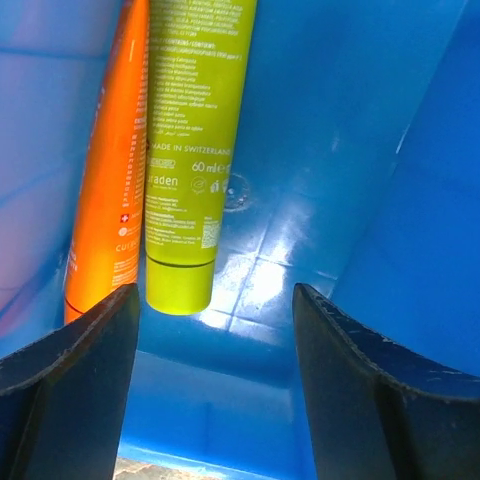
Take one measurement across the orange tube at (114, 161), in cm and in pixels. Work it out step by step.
Actual size ≈ 2.0 cm
Edge pixels: (87, 159), (144, 165)
Size in the image = √((144 - 87)² + (165 - 159)²) = 57 px
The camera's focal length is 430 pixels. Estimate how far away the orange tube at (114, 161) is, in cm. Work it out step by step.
Depth = focal length × actual size / size in the image = 430 × 2.0 / 57 = 15.1 cm
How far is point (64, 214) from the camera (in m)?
0.163
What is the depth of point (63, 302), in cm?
18.8
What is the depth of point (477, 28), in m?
0.153
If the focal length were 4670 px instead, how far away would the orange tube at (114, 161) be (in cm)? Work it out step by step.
Depth = focal length × actual size / size in the image = 4670 × 2.0 / 57 = 163.9 cm
